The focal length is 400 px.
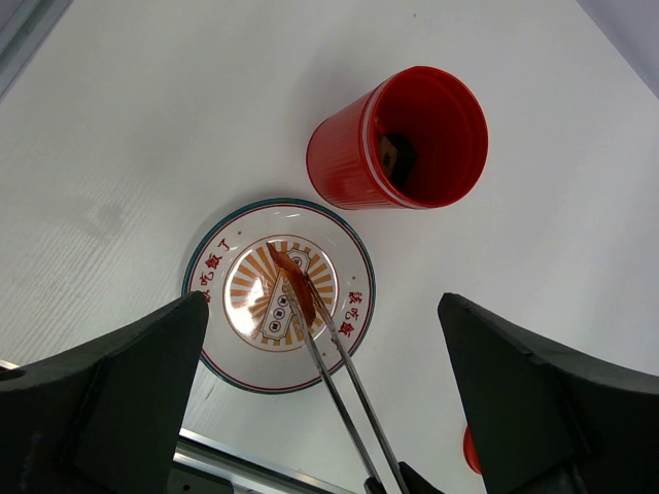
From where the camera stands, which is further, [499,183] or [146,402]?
[499,183]

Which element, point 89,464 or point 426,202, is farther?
point 426,202

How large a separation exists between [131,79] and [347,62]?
21.6 centimetres

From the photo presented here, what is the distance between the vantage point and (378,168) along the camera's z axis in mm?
292

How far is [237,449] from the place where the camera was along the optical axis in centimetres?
42.3

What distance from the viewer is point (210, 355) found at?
38.8 centimetres

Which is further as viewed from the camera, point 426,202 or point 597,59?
point 597,59

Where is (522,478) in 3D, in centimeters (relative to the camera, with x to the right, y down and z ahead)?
(4.3, 5.1, 8.9)

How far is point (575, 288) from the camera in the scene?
578 millimetres

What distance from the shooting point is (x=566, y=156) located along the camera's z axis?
0.553 meters

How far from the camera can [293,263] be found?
42.3 centimetres

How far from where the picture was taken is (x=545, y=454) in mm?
79

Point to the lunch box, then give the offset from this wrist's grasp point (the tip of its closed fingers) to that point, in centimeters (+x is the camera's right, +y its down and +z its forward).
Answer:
[340, 154], offset (1.0, -10.1, 19.1)

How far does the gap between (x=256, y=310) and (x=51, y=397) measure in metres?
0.351

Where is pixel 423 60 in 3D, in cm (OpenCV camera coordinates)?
(10.8, -22.2, 46.4)

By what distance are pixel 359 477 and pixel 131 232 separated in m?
0.379

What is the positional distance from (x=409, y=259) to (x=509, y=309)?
0.559 feet

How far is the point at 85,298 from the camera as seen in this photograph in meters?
0.362
